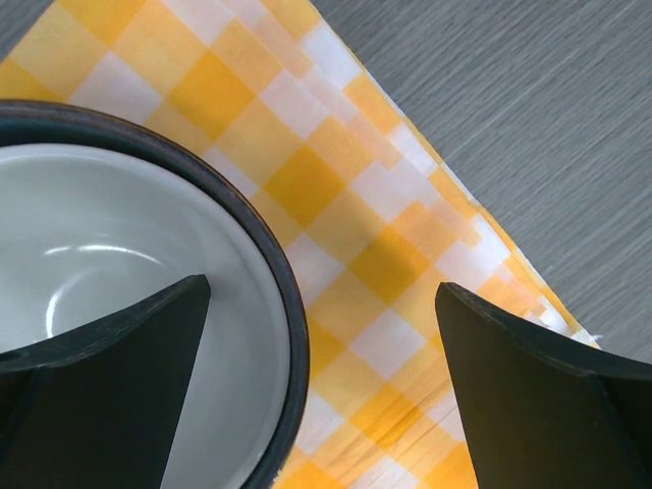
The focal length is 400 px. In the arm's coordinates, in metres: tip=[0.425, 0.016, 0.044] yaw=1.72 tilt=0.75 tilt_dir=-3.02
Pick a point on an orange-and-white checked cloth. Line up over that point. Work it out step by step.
Orange-and-white checked cloth: pixel (250, 82)
Going straight down, the gripper lands at: (319, 279)
Error right in the picture: about -0.028 m
Error up in the picture: about 0.080 m
Picture right, in the arm's axes = (cos(yaw), sin(yaw)) = (cos(1.72), sin(1.72)) = (-0.149, 0.989)
Picture up, in the arm's axes = (-sin(yaw), cos(yaw)) = (-0.989, -0.149)
Move = error right * picture right + error up * picture up = -0.028 * (-0.149, 0.989) + 0.080 * (-0.989, -0.149) = (-0.075, -0.040) m
Target = tip + move = (0.425, 0.016) + (-0.075, -0.040) = (0.350, -0.024) m
Length of the move = sqrt((-0.075)^2 + (-0.040)^2) = 0.085 m
Lined up before the move (within 0.02 m)? 0.085 >= 0.02, so no
